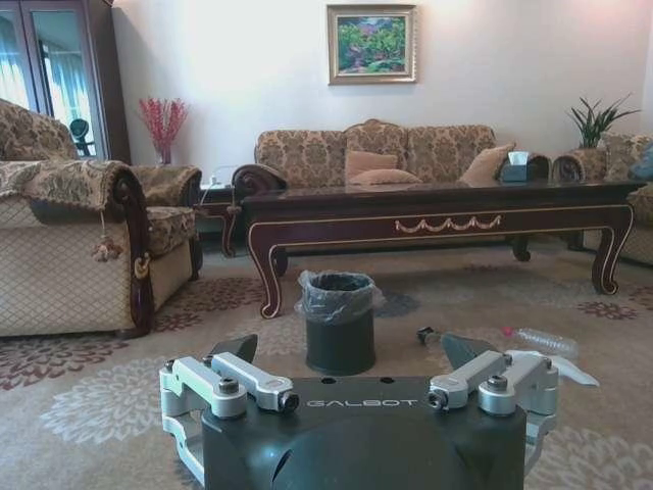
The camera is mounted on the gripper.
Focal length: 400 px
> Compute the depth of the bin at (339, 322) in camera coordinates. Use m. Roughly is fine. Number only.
1.2
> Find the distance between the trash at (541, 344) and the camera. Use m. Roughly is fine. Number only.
1.3
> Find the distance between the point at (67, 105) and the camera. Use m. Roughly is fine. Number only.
3.2
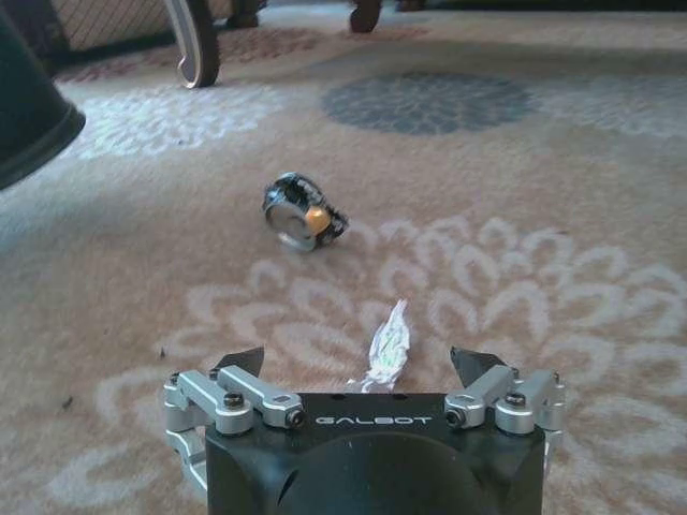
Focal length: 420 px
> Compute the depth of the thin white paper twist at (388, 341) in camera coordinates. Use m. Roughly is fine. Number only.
0.3
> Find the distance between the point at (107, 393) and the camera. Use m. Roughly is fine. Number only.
0.3
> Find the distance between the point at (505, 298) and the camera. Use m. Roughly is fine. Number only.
0.3
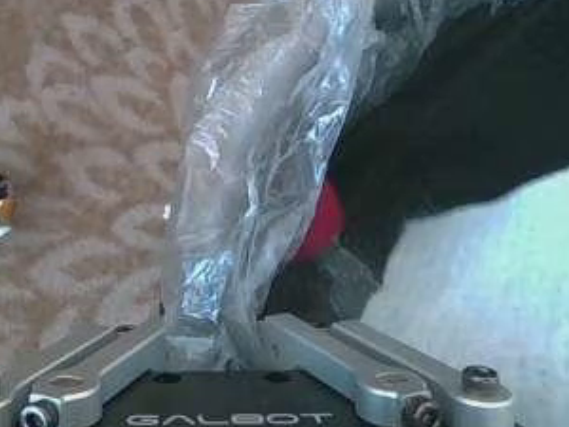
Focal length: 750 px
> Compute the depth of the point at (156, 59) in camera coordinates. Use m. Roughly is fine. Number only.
0.6
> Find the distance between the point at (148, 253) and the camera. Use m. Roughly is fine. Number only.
0.5
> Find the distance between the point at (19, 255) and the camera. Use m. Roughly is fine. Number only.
0.5
